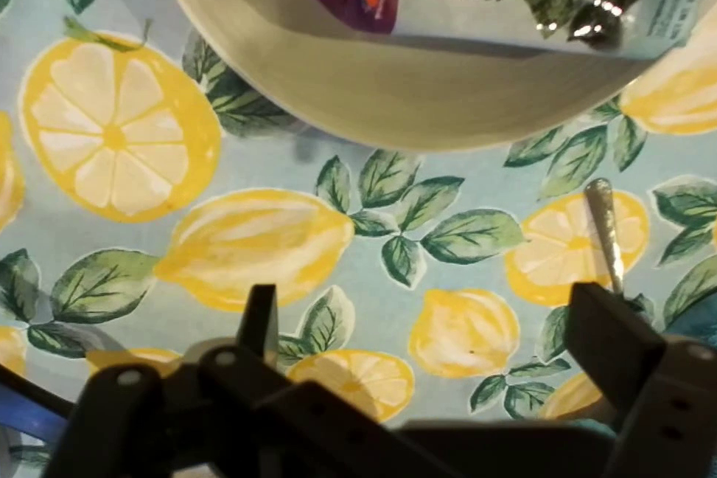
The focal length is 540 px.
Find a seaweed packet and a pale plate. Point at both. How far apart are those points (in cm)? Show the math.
Seaweed packet: at (617, 11), depth ~ 16.6 cm
Pale plate: at (397, 94), depth ~ 20.6 cm
Difference across the image ~ 6.4 cm
Depth difference = 20.6 - 16.6 = 4.0 cm
Distance = sqrt(difference across the image**2 + depth difference**2) = sqrt(6.4**2 + 4.0**2) = 7.5 cm
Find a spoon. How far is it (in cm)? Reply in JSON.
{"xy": [600, 188], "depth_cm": 26.6}
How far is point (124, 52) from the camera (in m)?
0.20
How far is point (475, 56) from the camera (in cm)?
20.8
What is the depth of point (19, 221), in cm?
23.2
